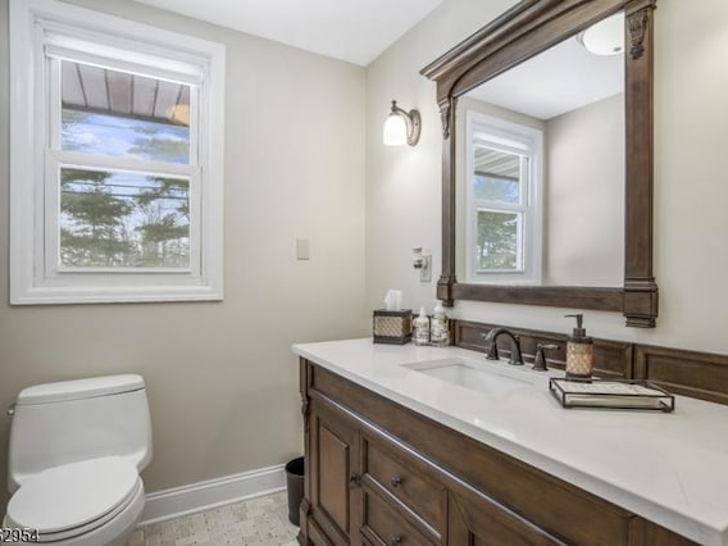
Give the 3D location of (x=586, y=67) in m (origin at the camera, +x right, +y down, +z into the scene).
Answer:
(0.72, -0.67, 1.31)

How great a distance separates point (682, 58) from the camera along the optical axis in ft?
3.50

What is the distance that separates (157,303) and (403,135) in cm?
150

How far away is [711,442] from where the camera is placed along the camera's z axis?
2.47 ft

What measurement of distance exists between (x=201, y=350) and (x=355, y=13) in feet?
6.20

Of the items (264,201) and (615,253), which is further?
(264,201)

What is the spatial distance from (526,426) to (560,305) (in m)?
0.65

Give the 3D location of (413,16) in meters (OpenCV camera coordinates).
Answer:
(0.25, -1.28, 2.05)

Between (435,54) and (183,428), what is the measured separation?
2253 millimetres

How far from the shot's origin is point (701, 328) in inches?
40.4

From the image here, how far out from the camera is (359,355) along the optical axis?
161 cm

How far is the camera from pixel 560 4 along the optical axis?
4.37 ft

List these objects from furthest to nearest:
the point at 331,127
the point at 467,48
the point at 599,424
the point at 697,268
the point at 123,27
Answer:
the point at 331,127 → the point at 123,27 → the point at 467,48 → the point at 697,268 → the point at 599,424

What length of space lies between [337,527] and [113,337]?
1.36 metres

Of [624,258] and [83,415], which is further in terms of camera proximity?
[83,415]

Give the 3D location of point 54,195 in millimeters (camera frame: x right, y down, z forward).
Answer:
(-1404, -353, 1941)

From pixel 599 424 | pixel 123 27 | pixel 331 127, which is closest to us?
pixel 599 424

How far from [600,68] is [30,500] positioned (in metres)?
2.34

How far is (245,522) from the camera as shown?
2.07 meters

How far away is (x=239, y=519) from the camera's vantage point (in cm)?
209

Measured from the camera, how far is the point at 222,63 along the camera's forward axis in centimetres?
222

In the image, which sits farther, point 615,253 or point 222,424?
point 222,424

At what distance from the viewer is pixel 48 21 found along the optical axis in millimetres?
1897
